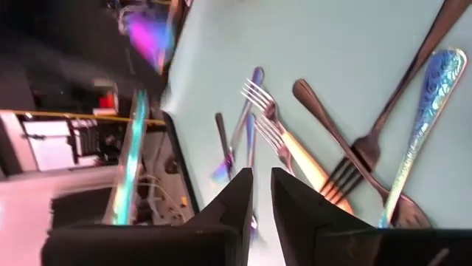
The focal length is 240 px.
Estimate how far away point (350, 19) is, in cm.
20.3
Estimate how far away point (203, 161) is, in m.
0.47
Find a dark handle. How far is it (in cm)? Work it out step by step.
Pixel: (304, 93)
Endpoints: (295, 82), (367, 178)
Span in pixels = sqrt((367 - 295)^2 + (178 - 82)^2) = 120 px
True span: about 11.9 cm
Depth = focal length * true span / span in pixels = 240 * 11.9 / 120 = 23.8 cm
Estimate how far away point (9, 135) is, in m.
3.31
